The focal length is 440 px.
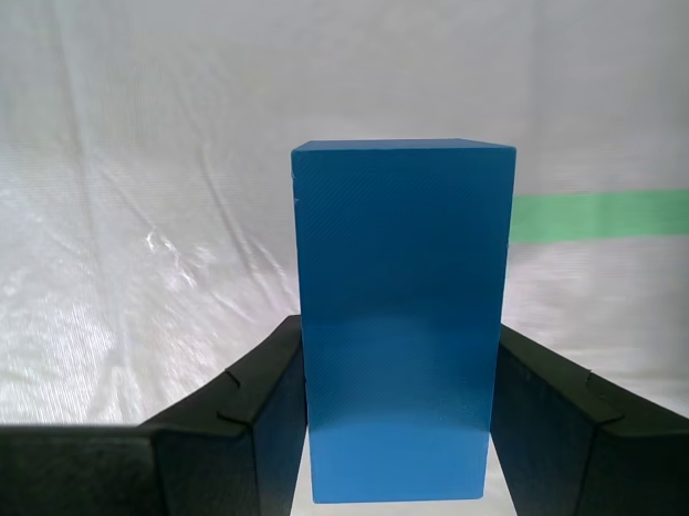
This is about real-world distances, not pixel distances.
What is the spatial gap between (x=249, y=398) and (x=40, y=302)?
6.33 inches

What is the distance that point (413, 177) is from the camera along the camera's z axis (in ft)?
0.250

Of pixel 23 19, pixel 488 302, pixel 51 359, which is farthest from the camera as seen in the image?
pixel 51 359

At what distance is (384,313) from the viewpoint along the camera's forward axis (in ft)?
0.274

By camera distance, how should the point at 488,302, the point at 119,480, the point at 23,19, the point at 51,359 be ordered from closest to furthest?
the point at 119,480 < the point at 488,302 < the point at 23,19 < the point at 51,359

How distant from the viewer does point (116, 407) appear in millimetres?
191

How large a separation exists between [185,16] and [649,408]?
17.5cm

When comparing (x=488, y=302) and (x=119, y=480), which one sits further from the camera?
(x=488, y=302)

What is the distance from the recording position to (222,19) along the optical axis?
0.510 feet

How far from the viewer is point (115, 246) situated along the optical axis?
0.175 m

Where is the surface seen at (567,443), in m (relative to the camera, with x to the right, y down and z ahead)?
(0.034, 0.028, 0.063)

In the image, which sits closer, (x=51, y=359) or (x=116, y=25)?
(x=116, y=25)

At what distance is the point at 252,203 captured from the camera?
6.74 inches

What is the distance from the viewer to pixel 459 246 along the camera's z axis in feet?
0.260

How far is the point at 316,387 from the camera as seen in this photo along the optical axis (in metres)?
0.088

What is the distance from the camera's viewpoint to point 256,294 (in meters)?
0.180

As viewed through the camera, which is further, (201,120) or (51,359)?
(51,359)

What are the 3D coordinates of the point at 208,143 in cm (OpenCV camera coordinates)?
(-5.1, -4.4, 16.6)

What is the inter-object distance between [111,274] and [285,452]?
0.445 ft

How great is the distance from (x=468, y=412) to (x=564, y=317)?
11.9 cm

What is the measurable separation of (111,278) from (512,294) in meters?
0.167

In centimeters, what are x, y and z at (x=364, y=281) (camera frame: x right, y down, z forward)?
(0.4, 0.4, 8.2)

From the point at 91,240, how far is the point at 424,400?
0.149 meters
